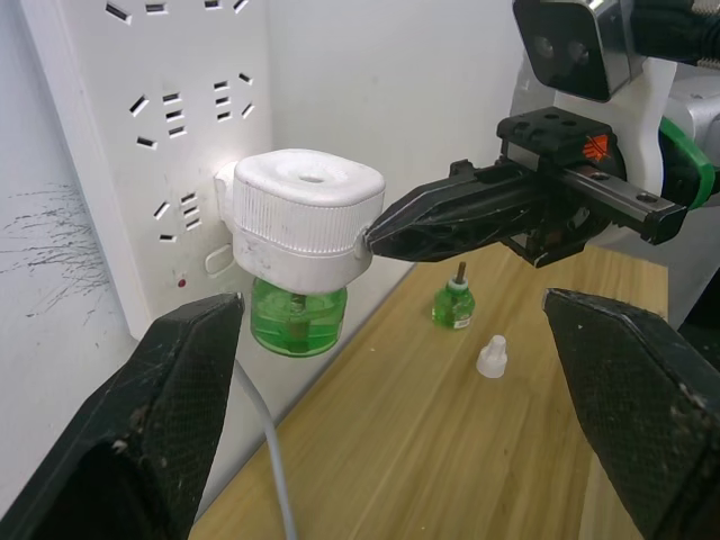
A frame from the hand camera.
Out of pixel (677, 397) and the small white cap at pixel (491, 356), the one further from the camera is the small white cap at pixel (491, 356).
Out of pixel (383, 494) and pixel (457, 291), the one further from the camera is pixel (457, 291).
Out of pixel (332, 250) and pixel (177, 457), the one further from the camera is pixel (332, 250).
